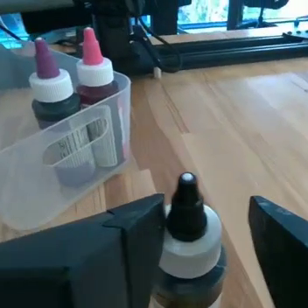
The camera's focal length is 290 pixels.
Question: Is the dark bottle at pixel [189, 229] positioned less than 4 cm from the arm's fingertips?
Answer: Yes.

